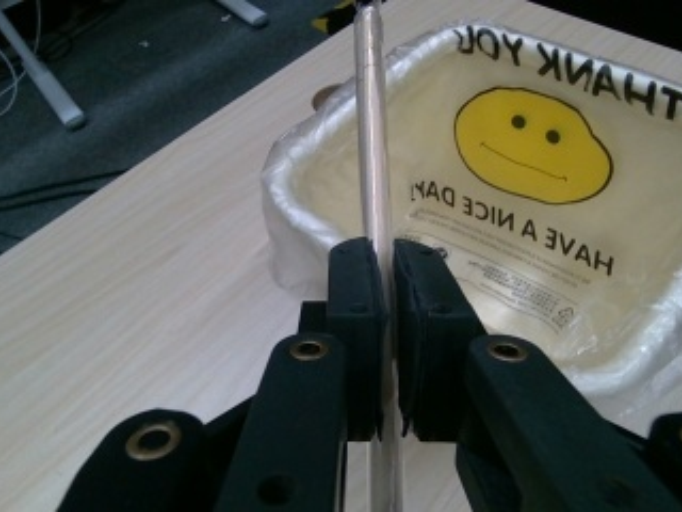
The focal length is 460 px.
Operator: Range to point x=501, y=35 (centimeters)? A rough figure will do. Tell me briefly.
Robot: In camera coordinates, point x=501, y=35 has a depth of 24 centimetres.
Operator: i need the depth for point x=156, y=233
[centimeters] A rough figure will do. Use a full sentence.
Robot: Seen from the camera, point x=156, y=233 lies at a depth of 38 centimetres.
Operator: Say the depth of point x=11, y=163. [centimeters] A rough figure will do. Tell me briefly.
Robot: Point x=11, y=163 is at a depth of 150 centimetres.
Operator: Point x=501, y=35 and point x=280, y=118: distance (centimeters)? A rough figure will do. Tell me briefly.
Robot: distance from point x=501, y=35 to point x=280, y=118 is roughly 26 centimetres
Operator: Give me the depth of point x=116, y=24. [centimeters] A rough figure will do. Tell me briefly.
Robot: The camera is separated from point x=116, y=24 by 192 centimetres.
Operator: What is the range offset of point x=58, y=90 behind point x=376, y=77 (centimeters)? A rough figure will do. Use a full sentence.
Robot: Along the depth axis, point x=58, y=90 lies beyond point x=376, y=77 by 148 centimetres.
